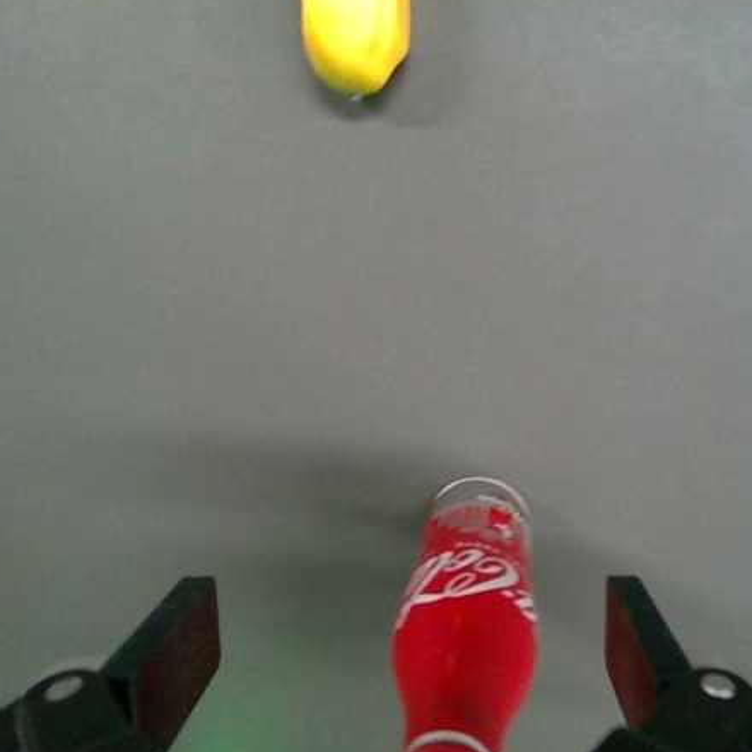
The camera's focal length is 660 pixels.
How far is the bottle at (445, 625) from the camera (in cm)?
20.5
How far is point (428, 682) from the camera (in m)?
0.179
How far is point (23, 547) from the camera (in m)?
0.354
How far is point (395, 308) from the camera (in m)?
0.316
